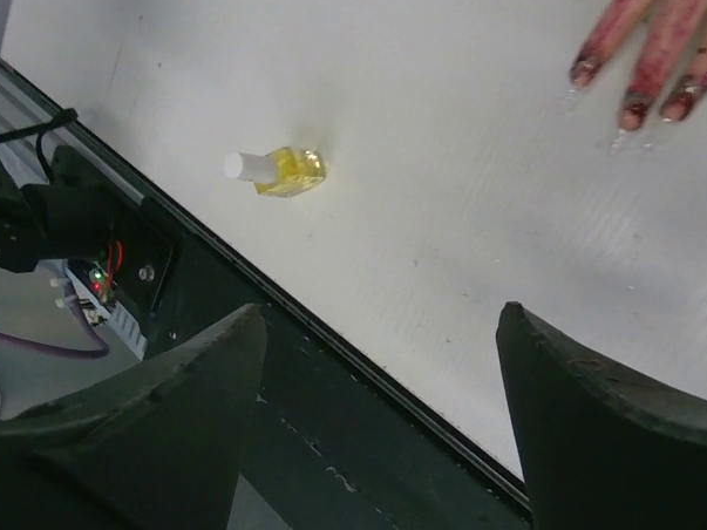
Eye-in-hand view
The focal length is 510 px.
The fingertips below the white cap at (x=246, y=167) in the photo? Yes.
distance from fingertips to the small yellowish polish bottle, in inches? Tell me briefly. 7.1 in from the fingertips.
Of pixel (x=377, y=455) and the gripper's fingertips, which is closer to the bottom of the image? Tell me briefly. Pixel (x=377, y=455) is nearer the bottom of the image than the gripper's fingertips.
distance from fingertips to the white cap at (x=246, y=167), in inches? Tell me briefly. 6.7 in from the fingertips.
